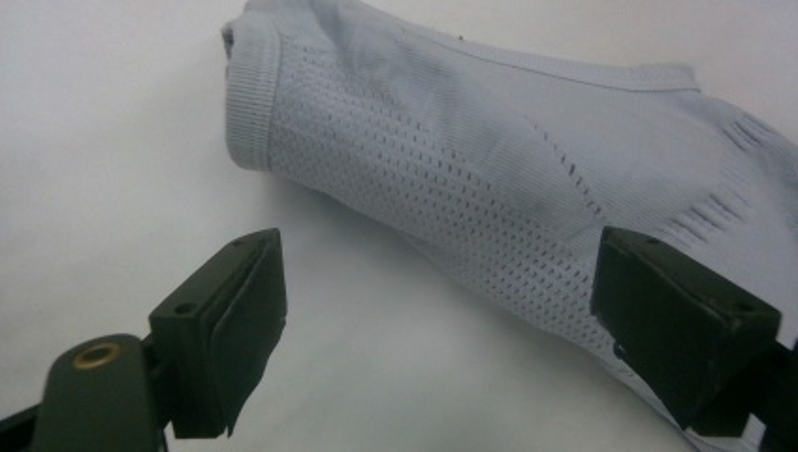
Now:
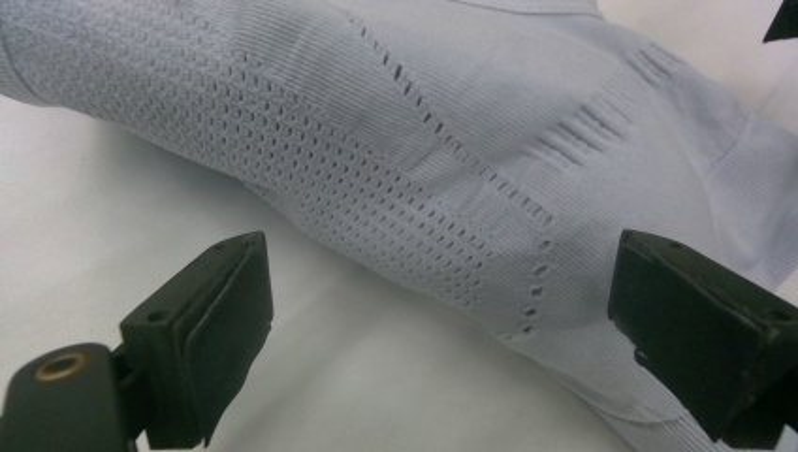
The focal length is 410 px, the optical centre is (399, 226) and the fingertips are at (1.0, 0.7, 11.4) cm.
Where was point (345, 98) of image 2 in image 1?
[528, 188]
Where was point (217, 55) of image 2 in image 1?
[430, 151]
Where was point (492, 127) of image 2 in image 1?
[638, 211]
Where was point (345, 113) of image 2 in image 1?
[526, 199]
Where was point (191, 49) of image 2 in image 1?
[409, 146]
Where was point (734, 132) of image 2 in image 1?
out of view
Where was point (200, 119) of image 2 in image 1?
[407, 197]
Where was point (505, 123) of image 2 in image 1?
[649, 209]
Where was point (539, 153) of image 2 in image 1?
[670, 230]
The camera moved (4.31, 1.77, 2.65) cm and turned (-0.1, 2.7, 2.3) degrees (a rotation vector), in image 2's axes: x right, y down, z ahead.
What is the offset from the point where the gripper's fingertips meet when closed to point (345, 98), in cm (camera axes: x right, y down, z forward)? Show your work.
Match in image 1: (528, 188)
Lens distortion: small
Without the rotation = (528, 188) rotated by (0.1, -2.7, -2.3) degrees = (505, 183)
Shift in x = 505 − 345 = 160 px
Pixels from centre = 505 − 399 = 106 px
Depth = (focal length × move right − pixels from centre × move ahead) / shift = (410 × 4.31 − 106 × 2.65) / 160 = (1767.1 − 280.9) / 160 = 1486.2 / 160 = 9.3 cm
Right of the camera = (x − centre x) × depth / focal length = (345 − 399) × 9.3 / 410 = -1.2 cm
Down from the camera = (y − centre y) × depth / focal length = (98 − 226) × 9.3 / 410 = -2.9 cm
Offset = (right, down, depth) − fingertips = (-1.2, -2.9, 9.3) − (1.0, 0.7, 11.4) = (-2.2, -3.6, -2.1) cm
Would closing now pinch that exact spot? no
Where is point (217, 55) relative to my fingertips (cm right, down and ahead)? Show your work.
Match in image 1: (430, 151)
Lens distortion: small
Without the rotation = (430, 151) rotated by (0.1, -2.7, -2.3) degrees = (408, 150)
Shift in x = 408 − 217 = 191 px
Pixels from centre = 408 − 399 = 9 px
Depth = (focal length × move right − pixels from centre × move ahead) / shift = (410 × 4.31 − 9 × 2.65) / 191 = (1767.1 − 23.85) / 191 = 1743.25 / 191 = 9.1 cm
Right of the camera = (x − centre x) × depth / focal length = (217 − 399) × 9.1 / 410 = -4.0 cm
Down from the camera = (y − centre y) × depth / focal length = (55 − 226) × 9.1 / 410 = -3.8 cm
Offset = (right, down, depth) − fingertips = (-4.0, -3.8, 9.1) − (1.0, 0.7, 11.4) = (-5.0, -4.5, -2.3) cm
Would closing now pinch that exact spot? no
